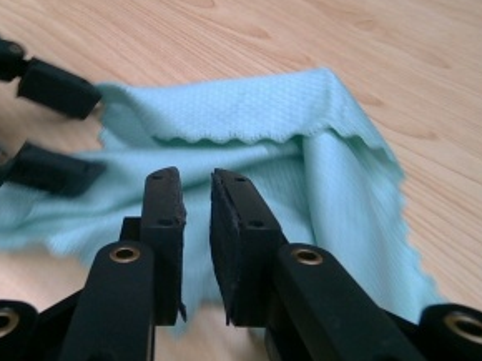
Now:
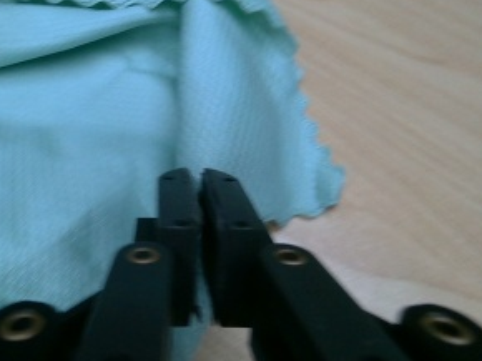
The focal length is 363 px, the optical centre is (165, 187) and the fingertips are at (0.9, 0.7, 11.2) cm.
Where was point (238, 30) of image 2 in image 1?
[358, 163]
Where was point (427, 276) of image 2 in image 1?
out of view
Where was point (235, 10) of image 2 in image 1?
[357, 147]
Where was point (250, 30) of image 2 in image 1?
[366, 164]
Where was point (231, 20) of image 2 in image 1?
[353, 155]
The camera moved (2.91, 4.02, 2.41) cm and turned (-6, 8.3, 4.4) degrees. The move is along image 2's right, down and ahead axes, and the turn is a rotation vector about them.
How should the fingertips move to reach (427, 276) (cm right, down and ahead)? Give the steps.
Match in image 1: out of view, so can't triangulate
Depth ≈ 12.6 cm
Right of the camera = (x - centre x) · depth / focal length = (427 - 165) · 12.6 / 363 = 9.1 cm
Down from the camera = (y - centre y) · depth / focal length = (276 - 187) · 12.6 / 363 = 3.1 cm
From the fingertips = (right, down, depth) - fingertips = (9.1, 3.1, 12.6) - (0.9, 0.7, 11.2) = (8.2, 2.4, 1.4) cm
Between the fingers? no
